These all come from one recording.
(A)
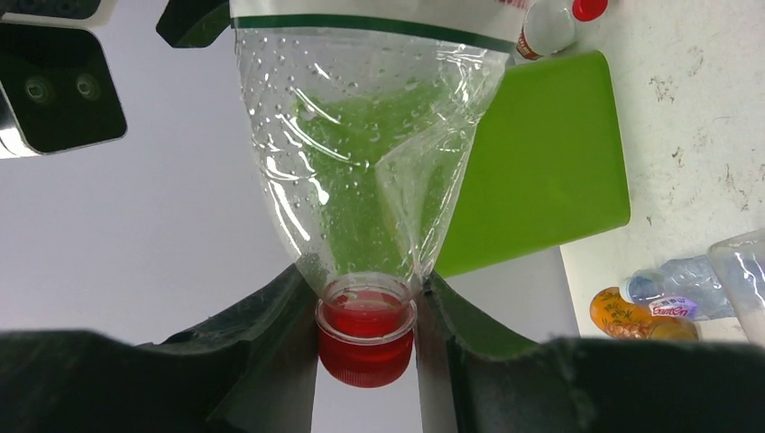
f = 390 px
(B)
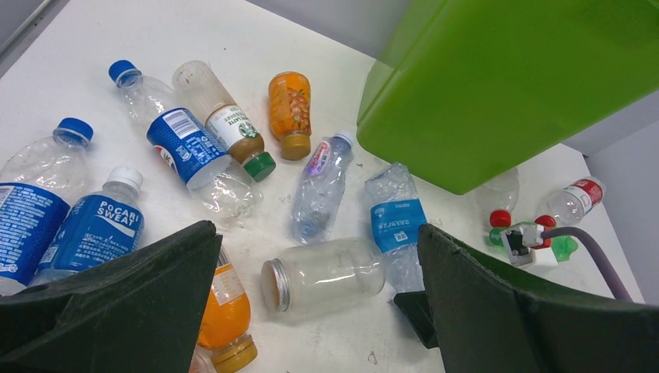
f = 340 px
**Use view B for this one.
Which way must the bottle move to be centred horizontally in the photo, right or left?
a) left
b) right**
b) right

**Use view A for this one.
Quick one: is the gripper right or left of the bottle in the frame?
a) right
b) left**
b) left

